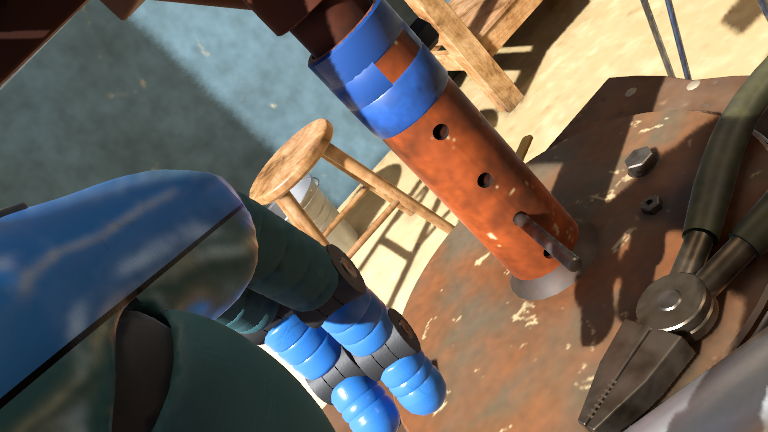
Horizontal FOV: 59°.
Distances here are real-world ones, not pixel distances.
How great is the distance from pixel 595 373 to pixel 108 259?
206 millimetres

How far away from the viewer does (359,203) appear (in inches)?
98.50

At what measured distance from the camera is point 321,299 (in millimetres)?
164

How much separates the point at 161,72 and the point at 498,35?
1.12 meters

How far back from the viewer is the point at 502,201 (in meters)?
0.28

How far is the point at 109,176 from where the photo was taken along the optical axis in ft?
7.59

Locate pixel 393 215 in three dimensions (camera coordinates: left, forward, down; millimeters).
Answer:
(-31, 2222, -2)

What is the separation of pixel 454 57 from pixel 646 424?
1.96 meters

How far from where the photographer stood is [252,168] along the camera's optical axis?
2.48 meters

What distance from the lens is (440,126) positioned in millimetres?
266

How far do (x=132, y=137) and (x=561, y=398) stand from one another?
2.28 meters

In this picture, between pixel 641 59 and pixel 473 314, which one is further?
pixel 641 59

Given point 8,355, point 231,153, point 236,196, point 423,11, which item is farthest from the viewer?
point 231,153

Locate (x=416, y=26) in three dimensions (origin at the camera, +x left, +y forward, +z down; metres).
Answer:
(-0.013, 0.268, -0.074)

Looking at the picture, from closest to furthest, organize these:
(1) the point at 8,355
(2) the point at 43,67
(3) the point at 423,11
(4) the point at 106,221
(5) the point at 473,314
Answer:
1. (1) the point at 8,355
2. (4) the point at 106,221
3. (5) the point at 473,314
4. (3) the point at 423,11
5. (2) the point at 43,67

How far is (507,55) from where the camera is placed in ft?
8.10

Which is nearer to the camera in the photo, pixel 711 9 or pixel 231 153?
pixel 711 9

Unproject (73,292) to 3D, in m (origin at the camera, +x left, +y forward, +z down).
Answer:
(0.034, 0.076, 0.008)

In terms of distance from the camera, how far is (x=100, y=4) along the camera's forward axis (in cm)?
220.6

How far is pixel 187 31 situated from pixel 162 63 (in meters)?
0.14

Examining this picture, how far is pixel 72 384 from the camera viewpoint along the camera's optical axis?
0.07 meters

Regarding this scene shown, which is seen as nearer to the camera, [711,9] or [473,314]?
[473,314]

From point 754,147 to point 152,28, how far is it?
7.481ft
